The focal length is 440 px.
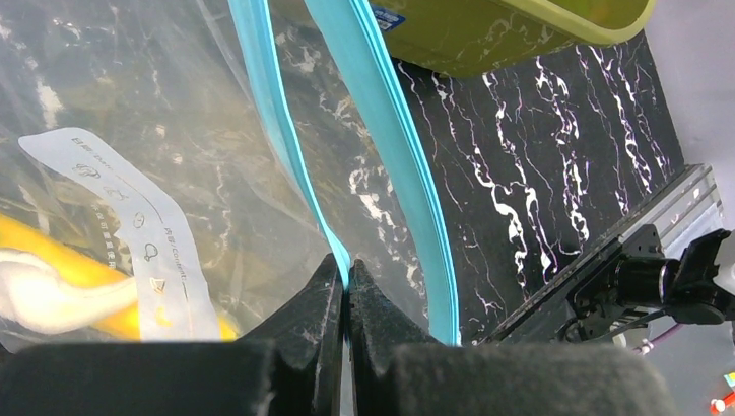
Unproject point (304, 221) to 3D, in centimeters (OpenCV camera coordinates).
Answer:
(-5.1, 1.1, 35.4)

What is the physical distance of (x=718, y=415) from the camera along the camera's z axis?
67.4cm

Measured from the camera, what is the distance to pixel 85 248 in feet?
0.89

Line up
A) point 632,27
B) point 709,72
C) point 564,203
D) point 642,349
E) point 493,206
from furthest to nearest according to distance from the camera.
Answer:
point 709,72
point 642,349
point 564,203
point 493,206
point 632,27

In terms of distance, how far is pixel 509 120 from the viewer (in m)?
0.48

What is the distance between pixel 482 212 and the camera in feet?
1.49

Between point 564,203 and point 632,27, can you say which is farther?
point 564,203

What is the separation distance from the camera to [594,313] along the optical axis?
1.705 feet

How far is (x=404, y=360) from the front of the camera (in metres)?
0.03

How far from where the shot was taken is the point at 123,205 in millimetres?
284

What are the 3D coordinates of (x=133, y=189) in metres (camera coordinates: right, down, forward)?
(-0.158, -0.013, 0.290)

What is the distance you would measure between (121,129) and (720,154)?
2.611 ft

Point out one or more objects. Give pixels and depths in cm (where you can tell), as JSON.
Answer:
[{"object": "zipper", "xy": [381, 134]}, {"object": "banana", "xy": [0, 233], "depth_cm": 25.0}]

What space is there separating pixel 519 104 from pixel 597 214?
0.595 feet

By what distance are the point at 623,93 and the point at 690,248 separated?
0.742 feet

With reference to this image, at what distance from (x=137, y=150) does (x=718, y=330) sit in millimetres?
839

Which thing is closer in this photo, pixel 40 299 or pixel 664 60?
pixel 40 299

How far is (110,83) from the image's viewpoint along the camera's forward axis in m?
0.29
